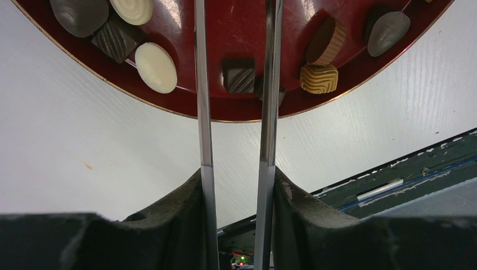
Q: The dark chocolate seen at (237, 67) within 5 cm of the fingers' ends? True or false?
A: False.
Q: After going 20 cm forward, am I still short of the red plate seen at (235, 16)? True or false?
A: False.
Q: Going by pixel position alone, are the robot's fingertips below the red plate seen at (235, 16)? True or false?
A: True.
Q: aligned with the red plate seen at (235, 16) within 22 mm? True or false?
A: False.
